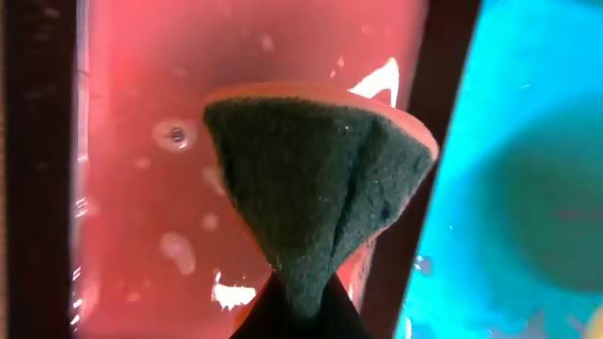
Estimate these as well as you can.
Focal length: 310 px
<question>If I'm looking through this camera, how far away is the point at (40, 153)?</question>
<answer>14.3 cm</answer>
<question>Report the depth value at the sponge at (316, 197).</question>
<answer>7.2 cm</answer>
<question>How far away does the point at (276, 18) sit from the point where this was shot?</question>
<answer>15.7 cm</answer>
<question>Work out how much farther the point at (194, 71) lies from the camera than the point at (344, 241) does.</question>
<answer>8.4 cm</answer>
